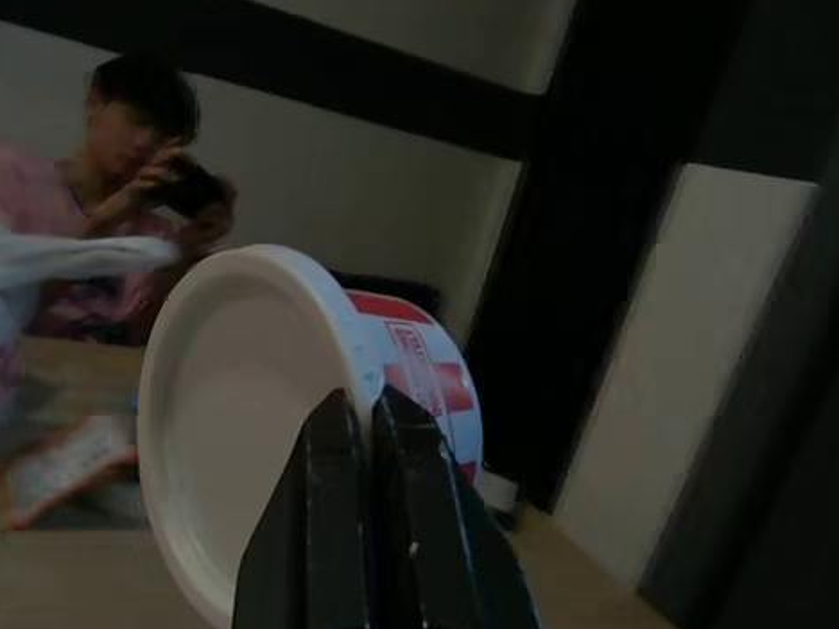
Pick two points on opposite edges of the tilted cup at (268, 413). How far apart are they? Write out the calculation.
Actual size ≈ 7.1 cm
Edges: (144, 489), (430, 316)
Size in the image = sqrt((430 - 144)^2 + (489 - 316)^2) = 334 px
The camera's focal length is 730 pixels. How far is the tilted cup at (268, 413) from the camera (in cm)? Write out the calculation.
Distance = focal length * actual size / size in the image = 730 * 7.1 / 334 = 15.5 cm
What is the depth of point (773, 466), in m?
0.791
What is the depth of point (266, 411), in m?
0.136
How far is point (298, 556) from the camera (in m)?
0.073
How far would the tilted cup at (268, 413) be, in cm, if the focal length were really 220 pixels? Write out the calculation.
Distance = focal length * actual size / size in the image = 220 * 7.1 / 334 = 4.7 cm
